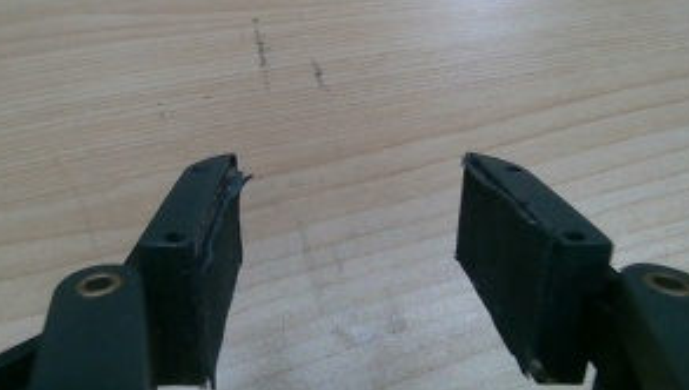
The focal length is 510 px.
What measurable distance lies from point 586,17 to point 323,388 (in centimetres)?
18.9

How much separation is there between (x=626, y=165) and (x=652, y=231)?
0.084ft

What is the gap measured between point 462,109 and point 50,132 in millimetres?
158

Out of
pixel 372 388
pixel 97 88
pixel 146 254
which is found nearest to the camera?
pixel 146 254

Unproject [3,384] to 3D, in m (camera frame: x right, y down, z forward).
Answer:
(-0.045, 0.025, 0.064)

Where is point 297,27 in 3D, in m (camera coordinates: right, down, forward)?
(-0.021, -0.073, 0.217)

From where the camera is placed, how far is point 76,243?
0.164 metres

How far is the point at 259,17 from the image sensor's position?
219 mm

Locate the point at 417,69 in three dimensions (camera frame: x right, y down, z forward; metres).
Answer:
(0.029, -0.051, 0.207)

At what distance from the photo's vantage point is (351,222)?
17.3cm

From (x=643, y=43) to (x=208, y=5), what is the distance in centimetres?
18.7

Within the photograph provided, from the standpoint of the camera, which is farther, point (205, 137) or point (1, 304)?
point (205, 137)

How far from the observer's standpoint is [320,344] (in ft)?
0.499

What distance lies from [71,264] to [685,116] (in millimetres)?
226

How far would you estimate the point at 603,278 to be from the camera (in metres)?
0.076

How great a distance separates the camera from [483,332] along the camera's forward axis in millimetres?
156

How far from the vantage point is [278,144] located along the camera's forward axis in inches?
7.35

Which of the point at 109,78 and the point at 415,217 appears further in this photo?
the point at 109,78

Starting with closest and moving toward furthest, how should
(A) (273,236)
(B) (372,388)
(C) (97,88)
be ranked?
1. (B) (372,388)
2. (A) (273,236)
3. (C) (97,88)

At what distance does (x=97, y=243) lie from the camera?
0.539ft

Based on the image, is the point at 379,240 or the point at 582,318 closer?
the point at 582,318

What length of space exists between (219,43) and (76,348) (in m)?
0.175

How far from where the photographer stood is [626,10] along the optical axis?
229mm
